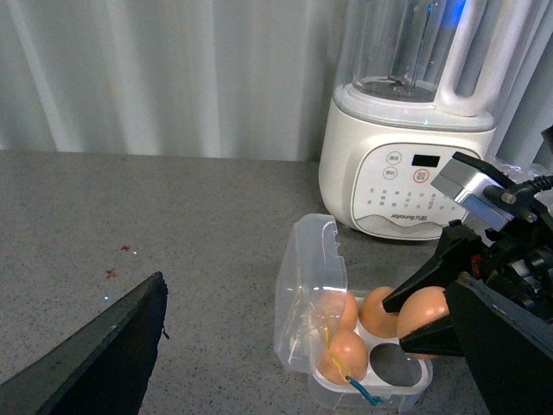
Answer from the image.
The white blender at column 406, row 173, left of the hand or right of it?
Answer:
The answer is right.
depth from camera for the white blender at column 406, row 173
(Unit: cm)
Answer:
It's about 41.3 cm away.
